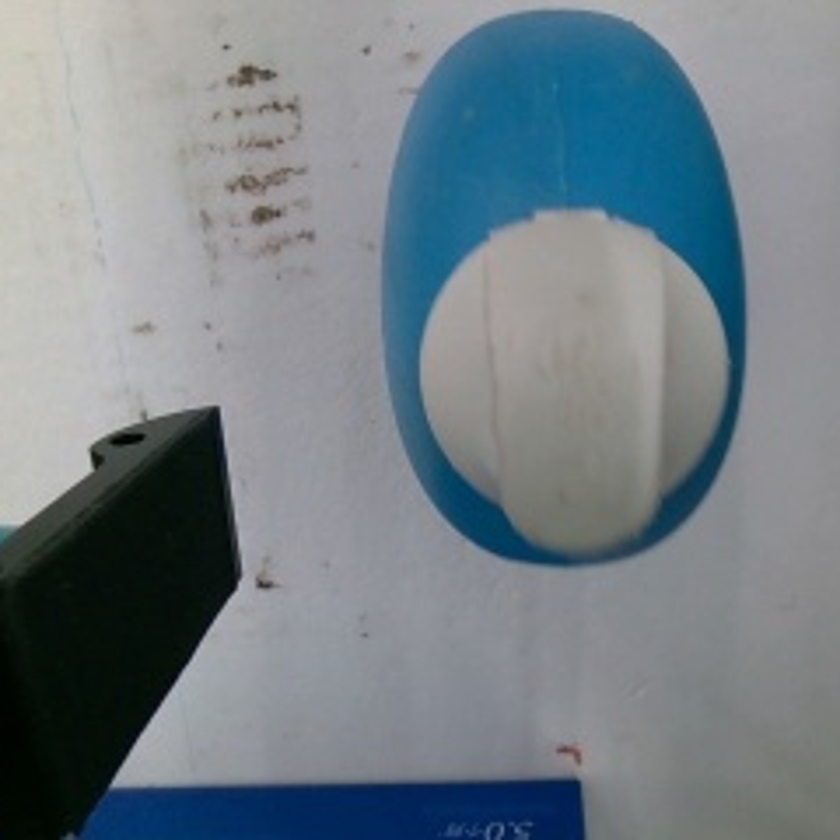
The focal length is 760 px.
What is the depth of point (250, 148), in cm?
25.5
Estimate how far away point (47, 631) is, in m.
0.064
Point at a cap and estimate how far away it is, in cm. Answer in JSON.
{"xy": [575, 411], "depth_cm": 8.4}
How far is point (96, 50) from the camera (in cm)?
24.9
